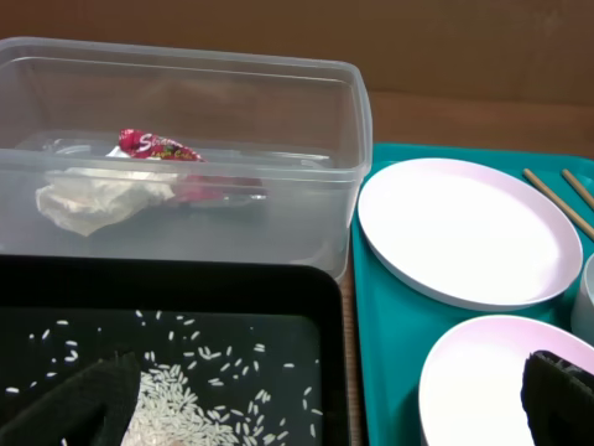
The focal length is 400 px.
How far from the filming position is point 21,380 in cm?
24.0

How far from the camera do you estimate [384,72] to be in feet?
1.871

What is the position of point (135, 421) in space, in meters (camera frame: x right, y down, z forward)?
(-0.086, 0.107, 0.223)

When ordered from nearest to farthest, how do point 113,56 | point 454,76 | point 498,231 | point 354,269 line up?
point 354,269, point 498,231, point 113,56, point 454,76

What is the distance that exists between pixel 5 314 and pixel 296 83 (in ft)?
0.926

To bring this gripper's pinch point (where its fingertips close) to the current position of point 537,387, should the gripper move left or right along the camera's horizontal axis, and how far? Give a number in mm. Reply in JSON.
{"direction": "right", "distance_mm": 46}

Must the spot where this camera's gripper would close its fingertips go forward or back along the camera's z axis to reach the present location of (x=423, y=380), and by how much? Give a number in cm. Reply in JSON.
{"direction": "forward", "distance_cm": 9.7}

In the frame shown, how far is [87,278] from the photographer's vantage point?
10.42 inches

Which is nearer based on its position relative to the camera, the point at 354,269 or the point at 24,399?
the point at 24,399

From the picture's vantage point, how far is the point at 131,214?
273 millimetres

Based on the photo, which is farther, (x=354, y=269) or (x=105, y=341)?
(x=354, y=269)

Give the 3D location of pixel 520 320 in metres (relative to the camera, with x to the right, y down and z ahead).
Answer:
(0.128, 0.056, 0.219)

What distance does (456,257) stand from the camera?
31.9 cm

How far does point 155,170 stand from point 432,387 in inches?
7.60

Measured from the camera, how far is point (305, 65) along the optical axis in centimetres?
36.3

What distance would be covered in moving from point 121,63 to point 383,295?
1.014 ft

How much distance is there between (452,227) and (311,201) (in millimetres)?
161

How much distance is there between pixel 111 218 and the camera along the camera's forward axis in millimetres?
277

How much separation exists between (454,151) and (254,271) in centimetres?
28.2

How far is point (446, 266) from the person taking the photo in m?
0.310

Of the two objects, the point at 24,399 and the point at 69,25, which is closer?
the point at 24,399

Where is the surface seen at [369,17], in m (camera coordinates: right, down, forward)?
(0.097, -0.272, 0.525)

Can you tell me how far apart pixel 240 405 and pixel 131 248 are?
0.137 metres

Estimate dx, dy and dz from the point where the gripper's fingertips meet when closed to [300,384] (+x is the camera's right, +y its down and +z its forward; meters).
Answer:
(-0.006, 0.062, 0.146)

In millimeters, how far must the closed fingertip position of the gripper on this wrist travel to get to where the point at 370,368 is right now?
153

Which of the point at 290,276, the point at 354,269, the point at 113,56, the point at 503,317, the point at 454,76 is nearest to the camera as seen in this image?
the point at 503,317

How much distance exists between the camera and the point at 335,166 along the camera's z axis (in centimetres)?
40.1
